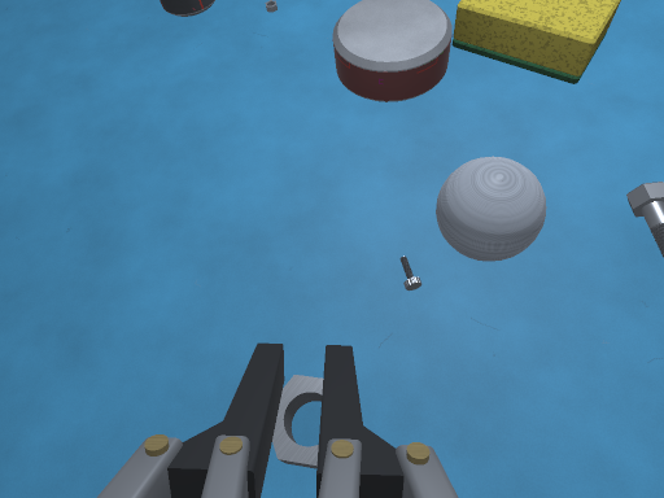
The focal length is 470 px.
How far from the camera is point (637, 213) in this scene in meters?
0.271

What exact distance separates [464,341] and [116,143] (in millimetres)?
285

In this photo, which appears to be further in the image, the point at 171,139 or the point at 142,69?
the point at 142,69

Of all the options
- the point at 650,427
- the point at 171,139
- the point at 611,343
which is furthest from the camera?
the point at 171,139

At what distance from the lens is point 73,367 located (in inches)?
10.40

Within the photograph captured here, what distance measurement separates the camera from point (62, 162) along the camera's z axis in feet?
1.136

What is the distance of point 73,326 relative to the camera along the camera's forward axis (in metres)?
0.277

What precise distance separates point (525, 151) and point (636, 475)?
19.3cm

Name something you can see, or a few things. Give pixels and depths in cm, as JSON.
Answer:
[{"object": "ball", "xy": [490, 209], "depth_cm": 22.7}, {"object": "can", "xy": [392, 48], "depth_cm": 31.8}, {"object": "nut", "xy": [288, 409], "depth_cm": 22.5}, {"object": "sponge", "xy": [536, 33], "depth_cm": 31.8}, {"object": "bolt", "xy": [410, 280], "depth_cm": 25.9}]

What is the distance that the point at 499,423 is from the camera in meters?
0.227

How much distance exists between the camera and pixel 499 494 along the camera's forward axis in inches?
8.34

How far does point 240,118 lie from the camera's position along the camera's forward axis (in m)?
0.350

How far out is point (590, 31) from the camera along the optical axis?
1.002 feet

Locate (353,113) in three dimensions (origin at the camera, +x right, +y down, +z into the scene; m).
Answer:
(0.016, -0.099, 0.340)

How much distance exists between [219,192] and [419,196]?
5.25 inches

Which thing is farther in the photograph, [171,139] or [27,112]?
[27,112]

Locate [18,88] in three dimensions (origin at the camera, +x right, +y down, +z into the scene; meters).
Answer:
(-0.266, -0.136, 0.396)

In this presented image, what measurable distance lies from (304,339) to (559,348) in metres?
0.134
